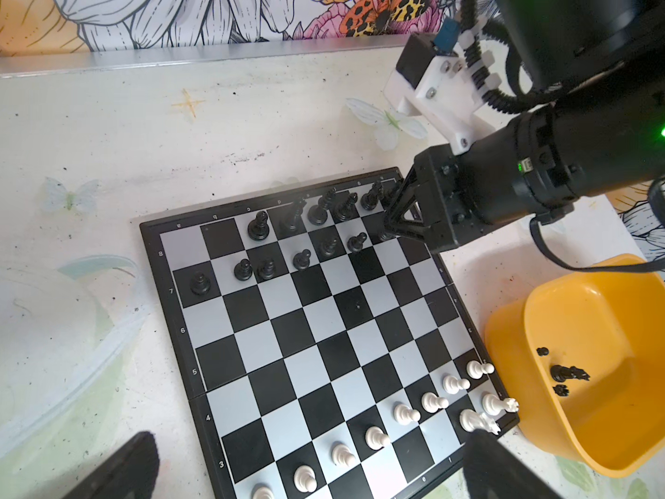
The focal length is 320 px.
Suppose someone pokes the end white pawn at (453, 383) so it slides left in the picture; does it go away from the centre or toward the centre of the frame? Answer: toward the centre
If a spotlight crossed the photo starting at the right edge, would it light the end white pawn after or before lighting the centre? Answer: before
